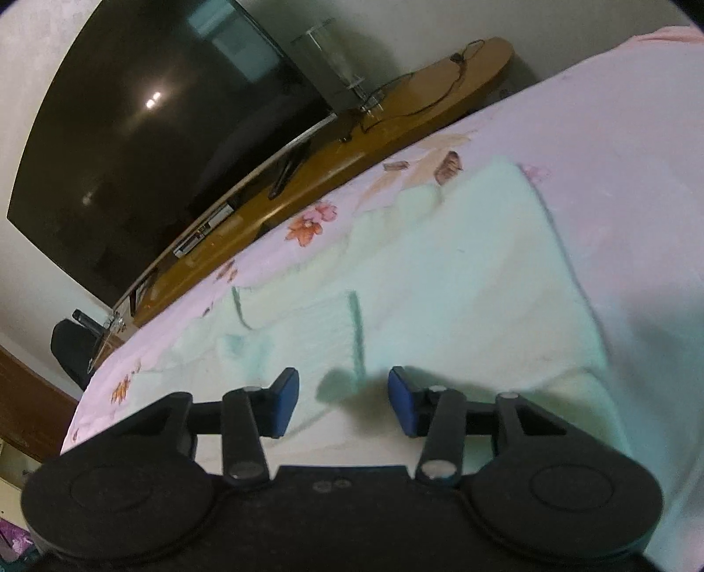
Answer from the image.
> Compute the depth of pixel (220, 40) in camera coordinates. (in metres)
0.530m.
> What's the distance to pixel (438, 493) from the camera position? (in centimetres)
5.1cm.
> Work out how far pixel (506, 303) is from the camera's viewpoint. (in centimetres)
15.5cm.
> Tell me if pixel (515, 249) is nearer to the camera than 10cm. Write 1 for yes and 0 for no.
0
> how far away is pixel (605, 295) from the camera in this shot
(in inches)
4.8in.
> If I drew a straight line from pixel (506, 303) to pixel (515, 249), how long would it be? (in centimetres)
3.7cm.
